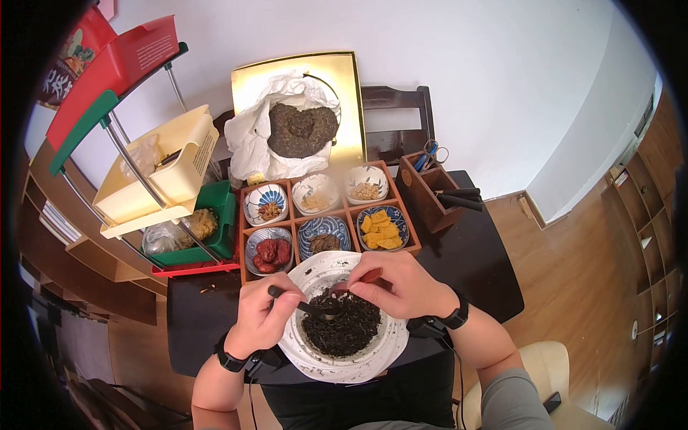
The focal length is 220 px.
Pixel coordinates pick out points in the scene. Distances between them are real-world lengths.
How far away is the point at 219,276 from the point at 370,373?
1.147 ft

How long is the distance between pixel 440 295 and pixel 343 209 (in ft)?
0.792

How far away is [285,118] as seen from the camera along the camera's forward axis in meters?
0.426

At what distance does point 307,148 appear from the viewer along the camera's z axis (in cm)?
45.4

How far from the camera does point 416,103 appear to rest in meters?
0.520

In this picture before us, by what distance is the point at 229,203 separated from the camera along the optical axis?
38.6 centimetres

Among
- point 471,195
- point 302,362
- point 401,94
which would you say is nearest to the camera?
point 302,362

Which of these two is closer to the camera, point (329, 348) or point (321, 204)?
point (329, 348)

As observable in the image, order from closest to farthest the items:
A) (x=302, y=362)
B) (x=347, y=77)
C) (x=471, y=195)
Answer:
(x=302, y=362), (x=471, y=195), (x=347, y=77)

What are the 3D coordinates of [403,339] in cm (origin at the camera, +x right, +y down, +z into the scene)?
(7.7, 19.1, 30.1)

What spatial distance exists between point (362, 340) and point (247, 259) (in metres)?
0.250

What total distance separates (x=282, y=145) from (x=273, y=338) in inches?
14.96

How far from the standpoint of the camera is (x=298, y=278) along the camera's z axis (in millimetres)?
340

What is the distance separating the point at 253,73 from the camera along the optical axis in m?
0.363

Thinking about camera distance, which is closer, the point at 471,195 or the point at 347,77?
the point at 471,195

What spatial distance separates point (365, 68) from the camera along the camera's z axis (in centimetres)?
48.9

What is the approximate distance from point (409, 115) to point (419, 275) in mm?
563

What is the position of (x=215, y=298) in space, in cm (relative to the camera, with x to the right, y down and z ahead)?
(-28.3, 16.6, 36.3)

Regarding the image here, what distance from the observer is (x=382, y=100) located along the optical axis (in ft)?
1.649

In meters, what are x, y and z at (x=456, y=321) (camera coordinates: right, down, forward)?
(0.146, 0.148, 0.262)

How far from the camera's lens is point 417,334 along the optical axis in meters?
0.294

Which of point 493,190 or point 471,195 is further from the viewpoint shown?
point 493,190

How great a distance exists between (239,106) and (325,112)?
0.636 feet
